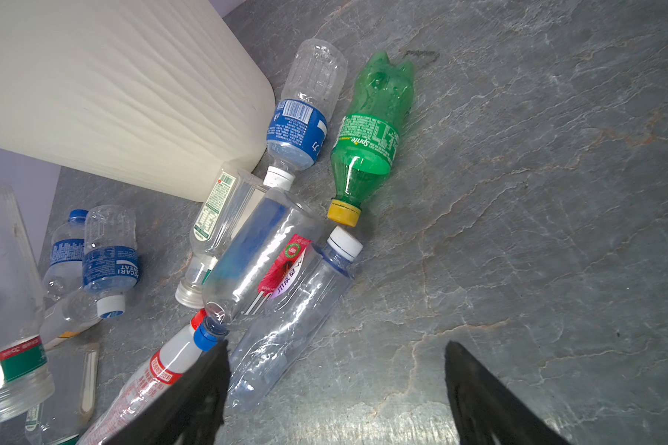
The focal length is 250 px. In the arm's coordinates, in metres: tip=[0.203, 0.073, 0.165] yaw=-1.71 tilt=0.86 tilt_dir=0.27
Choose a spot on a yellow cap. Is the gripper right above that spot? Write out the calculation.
Yellow cap: pixel (343, 212)
Going straight down, the gripper lands at: (405, 320)
Offset right in the picture ~ -0.040 m
Offset up in the picture ~ 0.090 m
Picture right, in the arm's axes = (cos(yaw), sin(yaw)) = (cos(-1.71), sin(-1.71)) = (-0.139, -0.990)
Picture up, in the arm's axes = (-sin(yaw), cos(yaw)) = (0.990, -0.139)
Move = offset right * picture right + offset up * picture up = -0.040 * (-0.139, -0.990) + 0.090 * (0.990, -0.139) = (0.095, 0.027) m
New position = tip + move = (0.203, 0.073) + (0.095, 0.027) = (0.298, 0.100) m
Length of the move = sqrt(0.095**2 + 0.027**2) = 0.099 m
Lined up (within 0.02 m)? 0.099 >= 0.02, so no
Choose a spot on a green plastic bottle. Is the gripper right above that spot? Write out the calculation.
Green plastic bottle: pixel (368, 138)
Going straight down, the gripper lands at: (405, 320)
Offset right in the picture ~ -0.009 m
Offset up in the picture ~ 0.146 m
Picture right, in the arm's axes = (cos(yaw), sin(yaw)) = (cos(-1.71), sin(-1.71)) = (-0.139, -0.990)
Picture up, in the arm's axes = (-sin(yaw), cos(yaw)) = (0.990, -0.139)
Move = offset right * picture right + offset up * picture up = -0.009 * (-0.139, -0.990) + 0.146 * (0.990, -0.139) = (0.146, -0.011) m
New position = tip + move = (0.203, 0.073) + (0.146, -0.011) = (0.349, 0.062) m
Length of the move = sqrt(0.146**2 + (-0.011)**2) = 0.146 m
Lined up (within 0.02 m)? 0.146 >= 0.02, so no
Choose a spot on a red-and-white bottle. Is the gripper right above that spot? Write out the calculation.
Red-and-white bottle: pixel (160, 371)
Going straight down, the gripper lands at: (405, 320)
Offset right in the picture ~ -0.264 m
Offset up in the picture ~ -0.055 m
Picture right, in the arm's axes = (cos(yaw), sin(yaw)) = (cos(-1.71), sin(-1.71)) = (-0.139, -0.990)
Picture up, in the arm's axes = (-sin(yaw), cos(yaw)) = (0.990, -0.139)
Move = offset right * picture right + offset up * picture up = -0.264 * (-0.139, -0.990) + (-0.055) * (0.990, -0.139) = (-0.018, 0.269) m
New position = tip + move = (0.203, 0.073) + (-0.018, 0.269) = (0.185, 0.342) m
Length of the move = sqrt((-0.018)**2 + 0.269**2) = 0.270 m
Lined up (within 0.02 m)? 0.270 >= 0.02, so no
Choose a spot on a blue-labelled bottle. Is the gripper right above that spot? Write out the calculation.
Blue-labelled bottle: pixel (111, 266)
Going straight down, the gripper lands at: (405, 320)
Offset right in the picture ~ -0.404 m
Offset up in the picture ~ 0.059 m
Picture right, in the arm's axes = (cos(yaw), sin(yaw)) = (cos(-1.71), sin(-1.71)) = (-0.139, -0.990)
Picture up, in the arm's axes = (-sin(yaw), cos(yaw)) = (0.990, -0.139)
Move = offset right * picture right + offset up * picture up = -0.404 * (-0.139, -0.990) + 0.059 * (0.990, -0.139) = (0.115, 0.392) m
New position = tip + move = (0.203, 0.073) + (0.115, 0.392) = (0.318, 0.465) m
Length of the move = sqrt(0.115**2 + 0.392**2) = 0.409 m
Lined up (within 0.02 m)? 0.409 >= 0.02, so no
